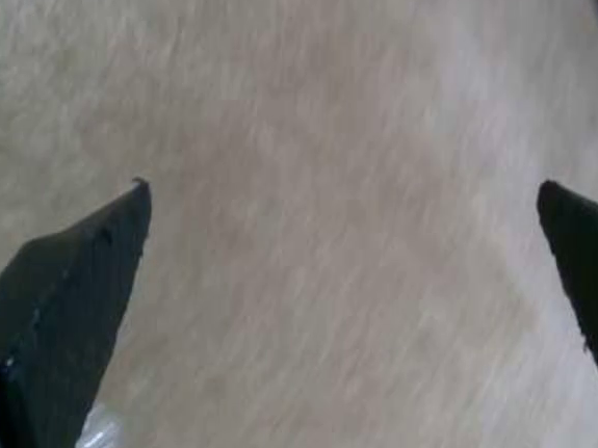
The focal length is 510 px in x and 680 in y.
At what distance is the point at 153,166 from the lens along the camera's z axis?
326 mm

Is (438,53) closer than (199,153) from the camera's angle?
No

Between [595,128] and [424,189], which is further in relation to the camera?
[595,128]

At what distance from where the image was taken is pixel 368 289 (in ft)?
1.274

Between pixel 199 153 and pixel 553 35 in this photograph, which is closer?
pixel 199 153

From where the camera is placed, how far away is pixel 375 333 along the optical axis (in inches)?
15.05

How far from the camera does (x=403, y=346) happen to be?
1.285 feet

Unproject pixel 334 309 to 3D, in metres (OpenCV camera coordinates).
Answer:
(0.026, 0.046, 0.369)

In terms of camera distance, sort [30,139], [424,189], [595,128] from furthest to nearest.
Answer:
[595,128]
[424,189]
[30,139]

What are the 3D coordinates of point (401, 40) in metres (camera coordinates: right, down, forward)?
(0.098, -0.132, 0.476)

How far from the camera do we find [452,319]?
425mm

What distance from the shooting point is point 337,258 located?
380mm

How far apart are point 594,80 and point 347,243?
1.505 ft

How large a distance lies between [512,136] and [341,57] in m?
0.215

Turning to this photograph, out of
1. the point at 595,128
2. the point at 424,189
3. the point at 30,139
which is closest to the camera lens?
the point at 30,139

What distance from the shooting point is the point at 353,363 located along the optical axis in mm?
365

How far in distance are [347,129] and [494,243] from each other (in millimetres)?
172

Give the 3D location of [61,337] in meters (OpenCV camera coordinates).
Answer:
(-0.041, 0.015, 0.089)

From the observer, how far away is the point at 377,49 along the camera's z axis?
456 mm

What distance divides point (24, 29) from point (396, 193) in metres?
0.286

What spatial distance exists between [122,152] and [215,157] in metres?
0.062

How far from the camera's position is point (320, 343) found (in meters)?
0.356

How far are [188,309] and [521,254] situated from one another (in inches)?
13.24
